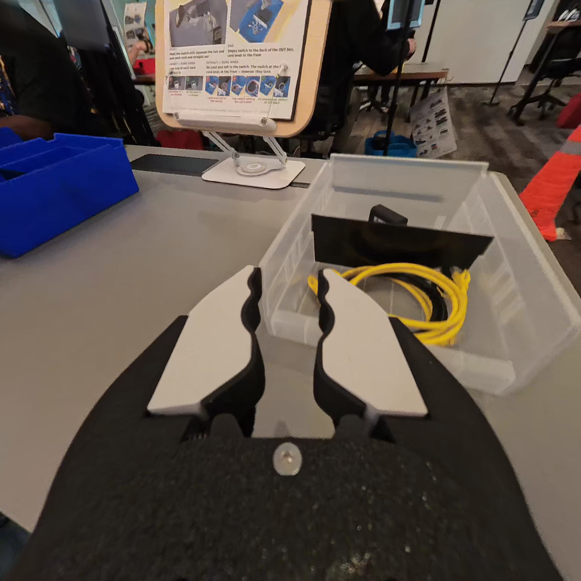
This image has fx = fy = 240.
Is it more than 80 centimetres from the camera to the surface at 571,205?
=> Yes.
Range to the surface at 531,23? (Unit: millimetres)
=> Roughly 3717 millimetres.
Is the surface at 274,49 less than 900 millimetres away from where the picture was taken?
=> Yes.
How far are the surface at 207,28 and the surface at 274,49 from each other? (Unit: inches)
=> Roughly 5.5 inches.
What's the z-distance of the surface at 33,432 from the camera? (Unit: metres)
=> Roughly 0.214 metres.
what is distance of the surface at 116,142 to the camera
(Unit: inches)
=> Roughly 19.5 inches.
